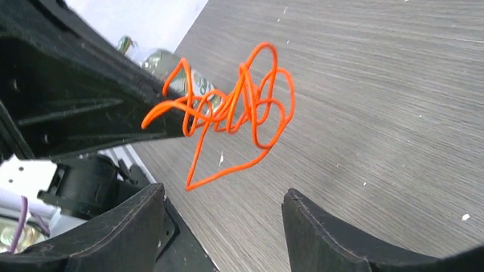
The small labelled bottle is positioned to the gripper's left.
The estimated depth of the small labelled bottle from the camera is 39.8 cm.
